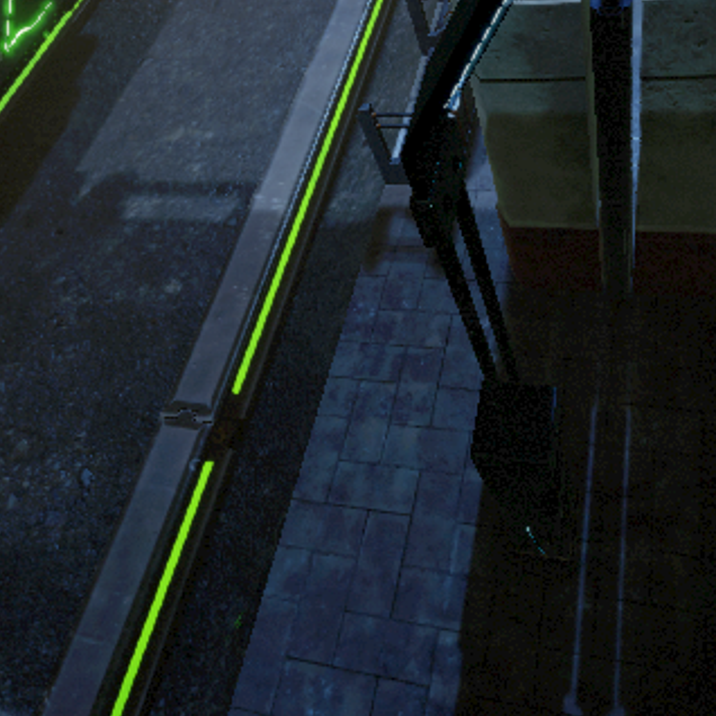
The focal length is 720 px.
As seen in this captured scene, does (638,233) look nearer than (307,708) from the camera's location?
Yes

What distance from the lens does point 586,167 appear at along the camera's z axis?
5475 mm

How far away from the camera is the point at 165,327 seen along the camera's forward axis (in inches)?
401

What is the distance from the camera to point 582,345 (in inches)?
276

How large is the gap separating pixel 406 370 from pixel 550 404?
3.32 metres

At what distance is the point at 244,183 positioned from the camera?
434 inches

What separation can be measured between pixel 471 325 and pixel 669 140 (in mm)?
3114

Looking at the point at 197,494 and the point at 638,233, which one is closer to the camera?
the point at 638,233

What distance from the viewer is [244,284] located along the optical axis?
9148mm

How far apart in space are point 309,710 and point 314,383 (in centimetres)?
327

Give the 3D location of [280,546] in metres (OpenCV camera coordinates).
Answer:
(-0.64, 1.63, 7.16)

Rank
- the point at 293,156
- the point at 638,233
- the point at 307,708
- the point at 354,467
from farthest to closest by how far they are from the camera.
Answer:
the point at 293,156, the point at 354,467, the point at 307,708, the point at 638,233

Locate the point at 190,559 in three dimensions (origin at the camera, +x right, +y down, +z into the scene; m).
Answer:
(-1.67, 2.00, 8.38)

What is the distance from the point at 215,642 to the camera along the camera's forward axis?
25.8ft

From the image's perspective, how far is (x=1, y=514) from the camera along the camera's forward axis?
9.65 meters

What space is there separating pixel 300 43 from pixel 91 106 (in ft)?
12.9

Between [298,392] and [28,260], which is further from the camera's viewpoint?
[28,260]

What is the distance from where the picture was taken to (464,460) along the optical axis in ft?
22.7

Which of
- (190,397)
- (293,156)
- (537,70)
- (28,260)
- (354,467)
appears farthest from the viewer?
(28,260)

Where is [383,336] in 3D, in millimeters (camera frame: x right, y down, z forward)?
(318, -276, 7777)

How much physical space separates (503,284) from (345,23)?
599 cm

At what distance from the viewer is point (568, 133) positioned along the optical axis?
204 inches

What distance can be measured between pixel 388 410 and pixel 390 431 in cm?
21
